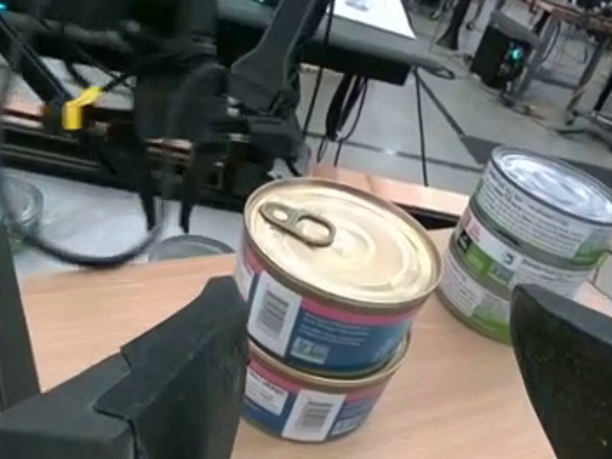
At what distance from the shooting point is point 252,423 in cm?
24.9

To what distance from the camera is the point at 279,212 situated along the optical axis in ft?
0.764

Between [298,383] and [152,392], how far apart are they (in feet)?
0.539

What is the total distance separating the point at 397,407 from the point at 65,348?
0.161 metres

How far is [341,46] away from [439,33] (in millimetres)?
4208

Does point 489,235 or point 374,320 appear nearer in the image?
point 374,320

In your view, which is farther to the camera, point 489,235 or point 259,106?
point 259,106

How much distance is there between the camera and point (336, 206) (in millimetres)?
250

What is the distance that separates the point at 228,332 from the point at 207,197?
0.581 meters

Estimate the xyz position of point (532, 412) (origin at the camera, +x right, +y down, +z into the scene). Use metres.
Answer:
(0.124, 0.100, 0.301)

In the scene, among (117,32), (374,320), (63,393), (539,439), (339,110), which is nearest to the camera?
(63,393)

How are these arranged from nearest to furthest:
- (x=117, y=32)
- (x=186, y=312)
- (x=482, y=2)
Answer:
(x=186, y=312), (x=117, y=32), (x=482, y=2)

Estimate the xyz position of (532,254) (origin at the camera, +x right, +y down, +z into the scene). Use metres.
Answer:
(0.130, 0.014, 0.314)

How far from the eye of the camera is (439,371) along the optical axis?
31.2 cm

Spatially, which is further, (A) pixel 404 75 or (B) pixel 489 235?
(A) pixel 404 75

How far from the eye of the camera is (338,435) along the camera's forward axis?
246 millimetres

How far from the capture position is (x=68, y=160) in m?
0.638

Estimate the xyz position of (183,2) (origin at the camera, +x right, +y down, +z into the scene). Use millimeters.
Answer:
(-84, -156, 382)

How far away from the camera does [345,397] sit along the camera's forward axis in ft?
0.741

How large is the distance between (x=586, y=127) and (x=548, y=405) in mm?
5111

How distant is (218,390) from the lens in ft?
0.281

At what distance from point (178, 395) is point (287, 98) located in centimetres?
57.6

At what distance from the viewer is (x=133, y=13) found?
0.360 meters
